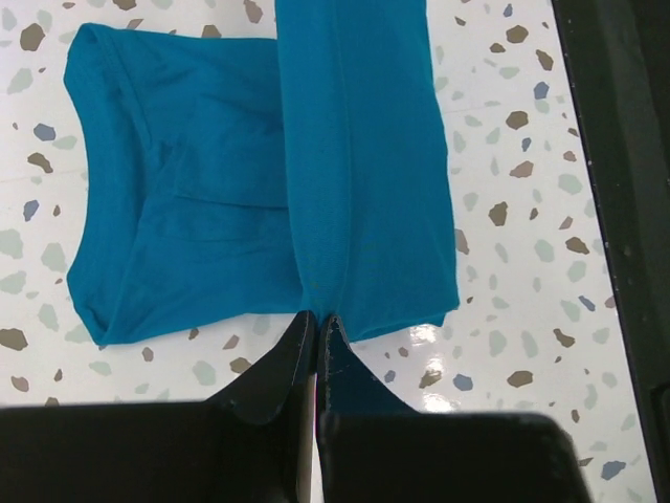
In this picture, how far from the camera is point <560, 62>? Answer in a sentence.
The distance between the camera and point <560, 62> comes out to 32.9 centimetres.
depth of point <533, 377>
Answer in a sentence.
The range from the camera to point <533, 377> is 31.4 centimetres.
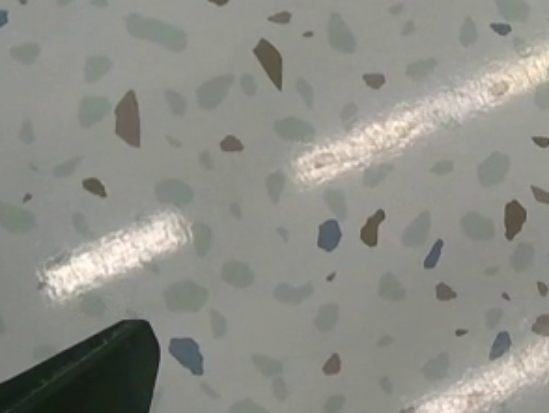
In this picture, how far from the camera is point <374, 109>? Answer in a sentence.
The distance between the camera and point <374, 109> comes out to 36.8 centimetres.
depth of point <98, 228>
Answer in a sentence.
The range from the camera to point <98, 228> is 36.7 centimetres.
